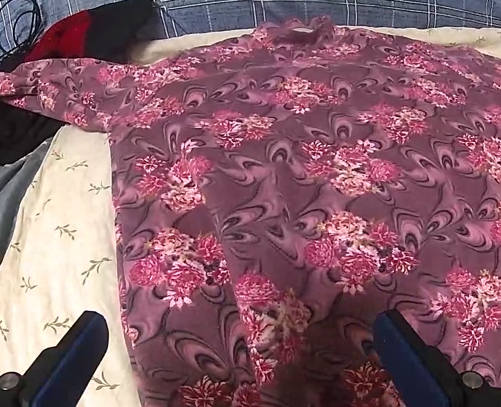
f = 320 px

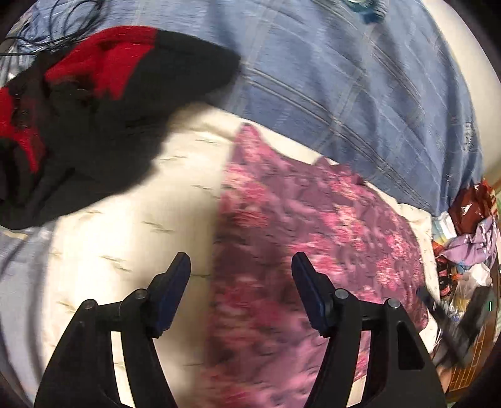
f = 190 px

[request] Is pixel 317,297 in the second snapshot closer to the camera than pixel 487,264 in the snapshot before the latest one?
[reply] Yes
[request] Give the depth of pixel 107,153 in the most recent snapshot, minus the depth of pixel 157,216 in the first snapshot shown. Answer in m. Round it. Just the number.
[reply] -0.08
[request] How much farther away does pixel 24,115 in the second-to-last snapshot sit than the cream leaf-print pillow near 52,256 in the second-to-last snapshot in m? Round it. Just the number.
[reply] 0.11
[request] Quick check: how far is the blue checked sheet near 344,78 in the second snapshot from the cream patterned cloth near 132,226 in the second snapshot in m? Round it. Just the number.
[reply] 0.26
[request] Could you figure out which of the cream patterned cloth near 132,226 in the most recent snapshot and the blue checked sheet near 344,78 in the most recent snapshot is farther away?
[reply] blue checked sheet
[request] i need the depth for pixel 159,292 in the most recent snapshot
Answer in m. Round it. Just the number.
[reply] 0.07
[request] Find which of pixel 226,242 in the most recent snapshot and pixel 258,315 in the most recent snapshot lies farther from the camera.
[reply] pixel 226,242 in the most recent snapshot
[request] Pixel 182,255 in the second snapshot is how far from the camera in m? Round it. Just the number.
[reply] 0.10
